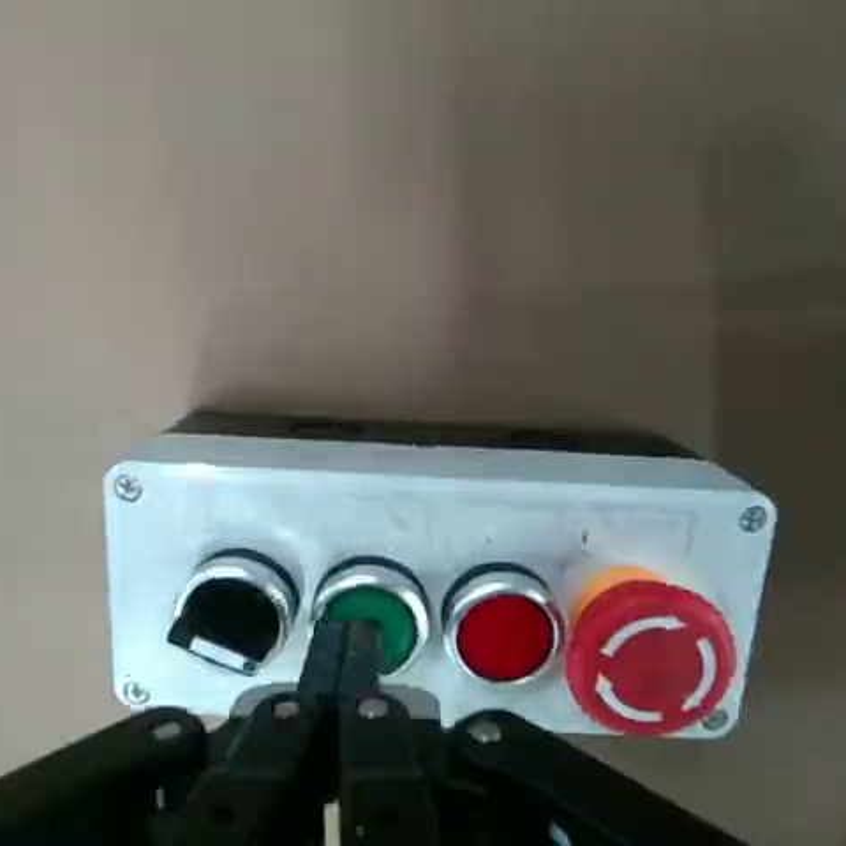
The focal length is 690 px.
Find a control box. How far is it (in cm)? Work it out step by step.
Position in the image: (557, 580)
Edge pixels: (108, 560), (761, 590)
Size in the image = sqrt((761 - 108)^2 + (590 - 560)^2) = 654 px
Physical size ≈ 16.7 cm
Depth = focal length * physical size / size in the image = 690 * 16.7 / 654 = 17.6 cm
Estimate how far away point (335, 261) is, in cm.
22.1
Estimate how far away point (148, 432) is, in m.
0.234
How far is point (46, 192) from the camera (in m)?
0.216
